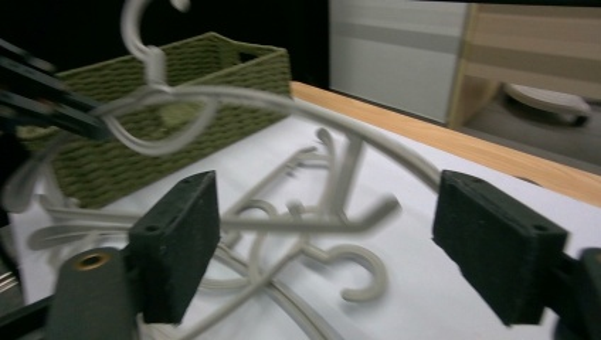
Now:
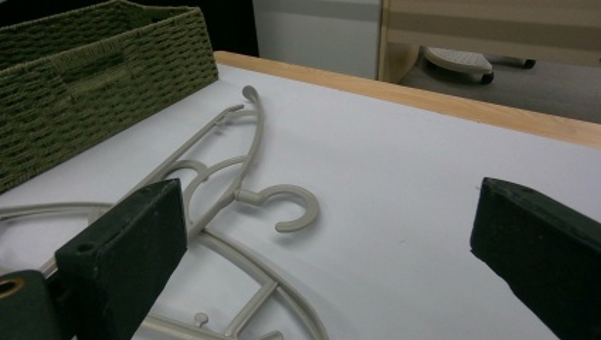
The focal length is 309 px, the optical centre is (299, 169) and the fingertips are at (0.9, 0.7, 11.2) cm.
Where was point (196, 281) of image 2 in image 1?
[258, 335]
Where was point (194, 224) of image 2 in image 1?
[264, 275]
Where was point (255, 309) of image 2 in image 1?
out of view
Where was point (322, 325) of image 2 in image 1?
out of view
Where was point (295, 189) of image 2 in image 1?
[363, 251]
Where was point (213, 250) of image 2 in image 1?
[277, 304]
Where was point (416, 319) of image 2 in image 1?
out of view
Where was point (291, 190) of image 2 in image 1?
[359, 252]
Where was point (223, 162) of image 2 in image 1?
[293, 208]
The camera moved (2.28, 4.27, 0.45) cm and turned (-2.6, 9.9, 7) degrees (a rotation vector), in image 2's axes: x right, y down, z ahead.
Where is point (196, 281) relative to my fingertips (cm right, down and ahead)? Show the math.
In image 1: (258, 335)
Lens distortion: small
Without the rotation = (258, 335) rotated by (2.6, -9.9, -7) degrees = (224, 329)
Disparity in y = 329 − 281 = 48 px
Pixels from centre = 329 − 169 = 160 px
Depth = (focal length × move down − pixels from centre × move ahead) ÷ disparity = (309 × 4.27 − 160 × 0.45) ÷ 48 = (1319.43 − 72) ÷ 48 = 1247.43 ÷ 48 = 26.0 cm
Right of the camera ≈ -8.8 cm
Down from the camera ≈ 9.5 cm
Offset = (right, down, depth) − fingertips = (-8.8, 9.5, 26.0) − (0.9, 0.7, 11.2) = (-9.7, 8.8, 14.8) cm
Would closing now pinch that exact spot? no
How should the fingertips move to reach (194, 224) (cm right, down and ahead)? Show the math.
In image 1: (264, 275)
Lens distortion: small
Without the rotation = (264, 275) rotated by (2.6, -9.9, -7) degrees = (222, 269)
Disparity in y = 269 − 224 = 45 px
Pixels from centre = 269 − 169 = 100 px
Depth = (focal length × move down − pixels from centre × move ahead) ÷ disparity = (309 × 4.27 − 100 × 0.45) ÷ 45 = (1319.43 − 45) ÷ 45 = 1274.43 ÷ 45 = 28.3 cm
Right of the camera = (x − centre x) × depth ÷ focal length = (194 − 299) × 28.3 ÷ 309 = -9.6 cm
Down from the camera = (y − centre y) × depth ÷ focal length = (224 − 169) × 28.3 ÷ 309 = 5.0 cm
Offset = (right, down, depth) − fingertips = (-9.6, 5.0, 28.3) − (0.9, 0.7, 11.2) = (-10.5, 4.3, 17.1) cm
Would closing now pinch that exact spot? no
